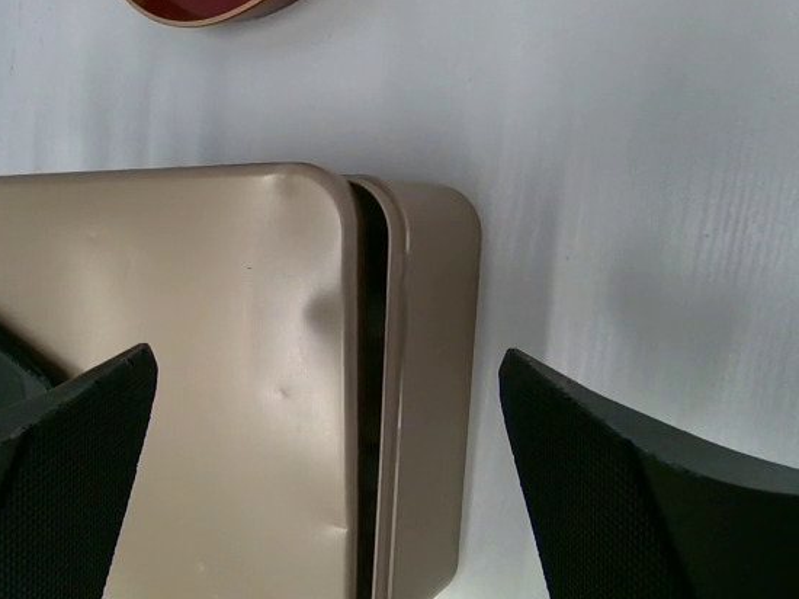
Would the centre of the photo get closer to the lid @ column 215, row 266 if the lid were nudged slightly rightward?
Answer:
yes
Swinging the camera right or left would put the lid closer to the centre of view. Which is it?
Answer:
left
